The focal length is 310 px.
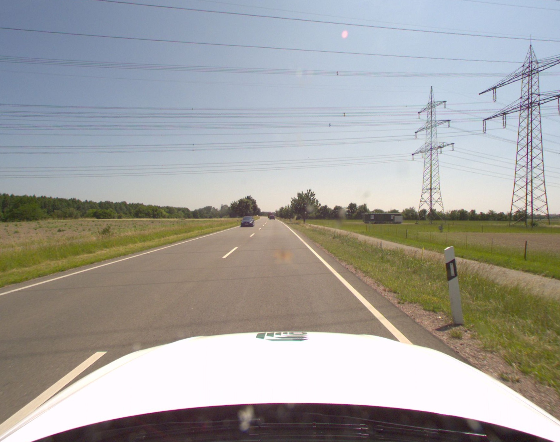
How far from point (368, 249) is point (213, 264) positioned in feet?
27.5

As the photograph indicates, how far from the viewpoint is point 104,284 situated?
23.7 feet

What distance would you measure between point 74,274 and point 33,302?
9.57 feet

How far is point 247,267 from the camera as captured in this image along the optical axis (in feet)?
30.5

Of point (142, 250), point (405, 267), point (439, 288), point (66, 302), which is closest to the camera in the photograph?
point (66, 302)

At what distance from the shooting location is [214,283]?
23.6 feet

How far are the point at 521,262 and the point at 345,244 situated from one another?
8.76 meters

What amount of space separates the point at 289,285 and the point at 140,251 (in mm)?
9848

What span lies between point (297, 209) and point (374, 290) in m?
51.7

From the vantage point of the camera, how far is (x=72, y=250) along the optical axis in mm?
12274

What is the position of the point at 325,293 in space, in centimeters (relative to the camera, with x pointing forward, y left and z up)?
(609, -88, -139)

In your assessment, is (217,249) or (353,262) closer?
(353,262)

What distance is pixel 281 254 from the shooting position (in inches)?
496

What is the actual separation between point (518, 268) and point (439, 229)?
36.6 meters

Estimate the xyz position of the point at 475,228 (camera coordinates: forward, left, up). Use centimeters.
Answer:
(4874, -3029, -114)

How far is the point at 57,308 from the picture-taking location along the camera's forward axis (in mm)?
5277

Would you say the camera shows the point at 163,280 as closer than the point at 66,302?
No

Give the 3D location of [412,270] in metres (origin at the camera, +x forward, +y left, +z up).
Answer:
(8.96, -3.76, -1.38)

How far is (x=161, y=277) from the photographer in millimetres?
7936

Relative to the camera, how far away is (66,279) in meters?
7.73

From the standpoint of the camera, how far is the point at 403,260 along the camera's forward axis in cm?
1048

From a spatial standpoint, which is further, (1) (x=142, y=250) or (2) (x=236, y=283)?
(1) (x=142, y=250)

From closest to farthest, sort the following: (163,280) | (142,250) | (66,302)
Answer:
(66,302)
(163,280)
(142,250)
